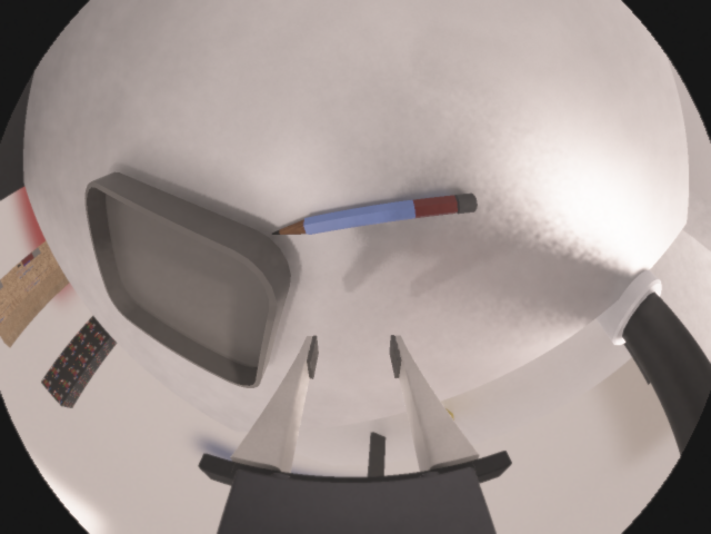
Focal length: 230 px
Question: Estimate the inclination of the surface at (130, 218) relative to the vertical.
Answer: ~90 degrees

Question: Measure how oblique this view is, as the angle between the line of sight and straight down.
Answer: ~32 degrees

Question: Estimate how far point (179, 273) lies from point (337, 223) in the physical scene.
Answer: ~13.3cm

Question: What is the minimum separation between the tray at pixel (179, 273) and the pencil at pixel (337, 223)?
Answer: ~0.6cm

